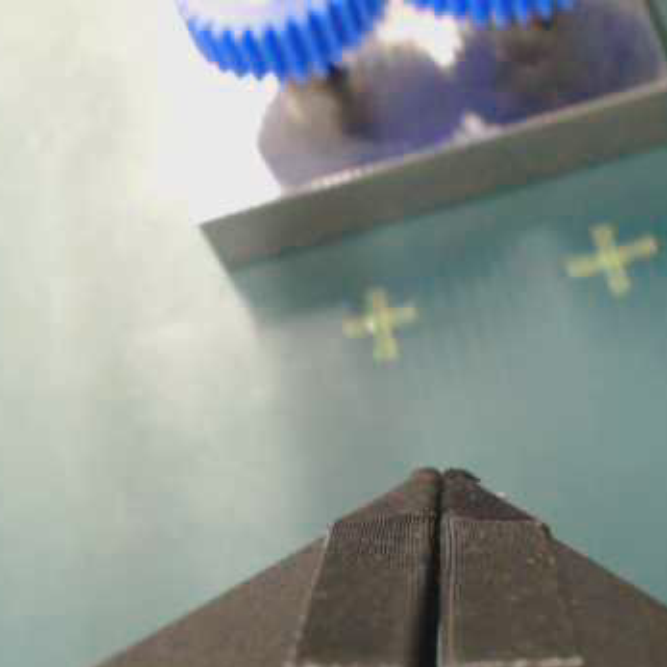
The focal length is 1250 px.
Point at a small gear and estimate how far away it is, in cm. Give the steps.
Pixel: (293, 39)
Opposite edges: (195, 40), (360, 40)
Apparent span = 360 - 195 = 165 px
Real span ~ 4.6 cm
Depth = focal length * real span / apparent span = 1250 * 4.6 / 165 = 34.8 cm
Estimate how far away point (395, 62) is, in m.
0.387
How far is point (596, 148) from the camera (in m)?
0.380
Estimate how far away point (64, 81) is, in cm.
44.8
